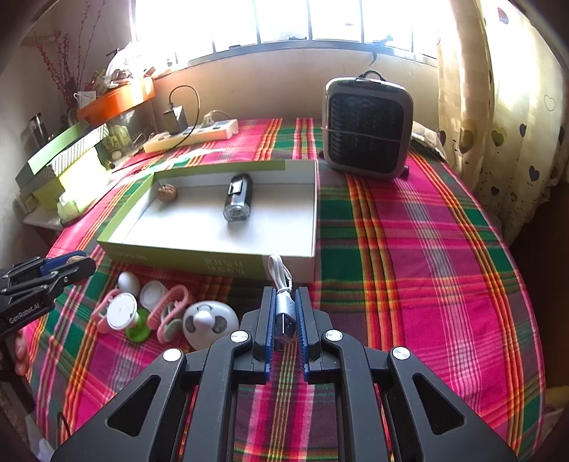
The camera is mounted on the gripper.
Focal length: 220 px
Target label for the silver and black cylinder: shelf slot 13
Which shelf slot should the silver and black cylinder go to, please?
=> The silver and black cylinder should go to shelf slot 13.
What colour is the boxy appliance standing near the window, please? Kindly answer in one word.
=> Black
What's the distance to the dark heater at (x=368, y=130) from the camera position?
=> approx. 0.227 meters
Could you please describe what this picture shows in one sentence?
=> A dark robot gripper reaches over a table with a colourful plaid tablecloth, which holds a shallow open box, a dark boxy appliance and various small objects, with a window and a curtain behind.
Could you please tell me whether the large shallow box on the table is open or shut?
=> The large shallow box is open.
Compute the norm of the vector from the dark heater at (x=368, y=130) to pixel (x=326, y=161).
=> approx. 0.083 meters
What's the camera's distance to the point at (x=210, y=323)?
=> approx. 0.137 meters
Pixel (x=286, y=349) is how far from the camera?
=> approx. 0.142 meters
